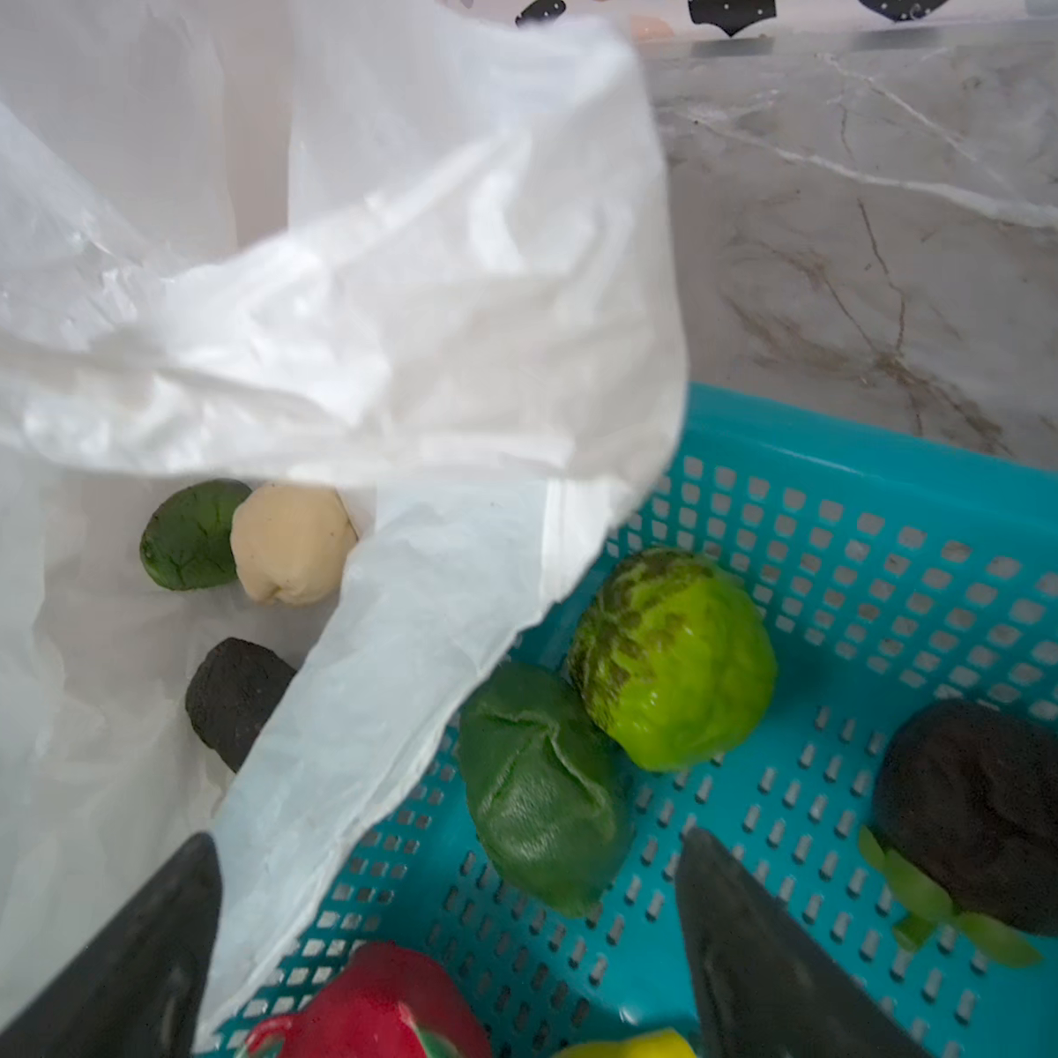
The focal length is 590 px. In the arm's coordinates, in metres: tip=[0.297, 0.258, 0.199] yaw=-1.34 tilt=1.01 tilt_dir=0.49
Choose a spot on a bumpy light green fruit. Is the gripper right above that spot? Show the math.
Bumpy light green fruit: at (670, 659)
Spot straight below the gripper: (587, 860)
Error right in the image ≈ 0.037 m
Error up in the image ≈ 0.055 m
Image right, in the arm's axes = (cos(yaw), sin(yaw)) = (cos(-1.34), sin(-1.34)) = (0.229, -0.973)
Image up, in the arm's axes = (-sin(yaw), cos(yaw)) = (0.973, 0.229)
Move = error right × image right + error up × image up = 0.037 × (0.229, -0.973) + 0.055 × (0.973, 0.229) = (0.062, -0.023) m
New position = tip + move = (0.297, 0.258) + (0.062, -0.023) = (0.359, 0.235) m
Length of the move = √(0.062² + (-0.023)²) = 0.066 m
Lined up (within 0.02 m)? 0.066 ≥ 0.02, so no
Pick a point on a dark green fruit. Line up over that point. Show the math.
Dark green fruit: at (540, 796)
Spot straight below the gripper: (587, 860)
Error right in the image ≈ -0.013 m
Error up in the image ≈ 0.018 m
Image right, in the arm's axes = (cos(yaw), sin(yaw)) = (cos(-1.34), sin(-1.34)) = (0.229, -0.973)
Image up, in the arm's axes = (-sin(yaw), cos(yaw)) = (0.973, 0.229)
Move = error right × image right + error up × image up = -0.013 × (0.229, -0.973) + 0.018 × (0.973, 0.229) = (0.015, 0.017) m
New position = tip + move = (0.297, 0.258) + (0.015, 0.017) = (0.312, 0.275) m
Length of the move = √(0.015² + 0.017²) = 0.023 m
Lined up before the move (within 0.02 m)? 0.023 ≥ 0.02, so no
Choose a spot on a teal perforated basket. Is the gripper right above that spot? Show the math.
Teal perforated basket: at (989, 512)
Spot straight below the gripper: (587, 860)
Error right in the image ≈ 0.120 m
Error up in the image ≈ 0.073 m
Image right, in the arm's axes = (cos(yaw), sin(yaw)) = (cos(-1.34), sin(-1.34)) = (0.229, -0.973)
Image up, in the arm's axes = (-sin(yaw), cos(yaw)) = (0.973, 0.229)
Move = error right × image right + error up × image up = 0.120 × (0.229, -0.973) + 0.073 × (0.973, 0.229) = (0.099, -0.100) m
New position = tip + move = (0.297, 0.258) + (0.099, -0.100) = (0.396, 0.158) m
Length of the move = √(0.099² + (-0.100)²) = 0.141 m
Lined up (within 0.02 m)? 0.141 ≥ 0.02, so no
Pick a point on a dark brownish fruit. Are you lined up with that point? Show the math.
Dark brownish fruit: at (989, 816)
Spot straight below the gripper: (587, 860)
Error right in the image ≈ 0.114 m
Error up in the image ≈ 0.009 m
Image right, in the arm's axes = (cos(yaw), sin(yaw)) = (cos(-1.34), sin(-1.34)) = (0.229, -0.973)
Image up, in the arm's axes = (-sin(yaw), cos(yaw)) = (0.973, 0.229)
Move = error right × image right + error up × image up = 0.114 × (0.229, -0.973) + 0.009 × (0.973, 0.229) = (0.035, -0.109) m
New position = tip + move = (0.297, 0.258) + (0.035, -0.109) = (0.332, 0.149) m
Length of the move = √(0.035² + (-0.109)²) = 0.114 m
Lined up (within 0.02 m)? 0.114 ≥ 0.02, so no
